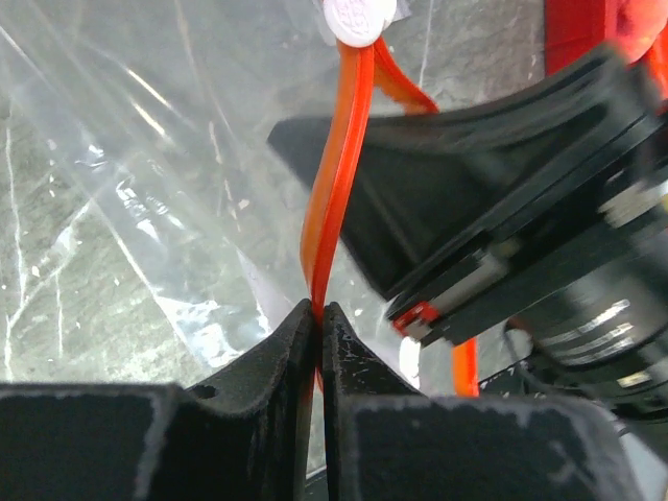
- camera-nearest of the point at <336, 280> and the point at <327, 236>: point at <327, 236>
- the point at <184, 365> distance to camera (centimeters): 34.7
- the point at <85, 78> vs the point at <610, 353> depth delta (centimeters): 14.8
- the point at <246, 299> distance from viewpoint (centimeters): 35.8
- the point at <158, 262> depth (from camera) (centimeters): 32.5
